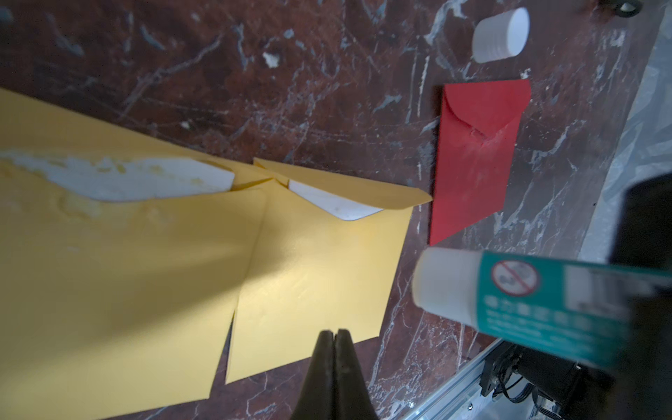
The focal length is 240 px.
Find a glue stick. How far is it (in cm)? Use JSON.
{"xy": [554, 305], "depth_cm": 5.4}
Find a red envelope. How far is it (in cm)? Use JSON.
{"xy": [481, 108], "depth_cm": 16.9}
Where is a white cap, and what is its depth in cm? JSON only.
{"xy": [502, 31], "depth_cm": 14.0}
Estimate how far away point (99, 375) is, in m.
0.092
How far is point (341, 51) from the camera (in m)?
0.111
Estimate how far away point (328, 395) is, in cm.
6.4
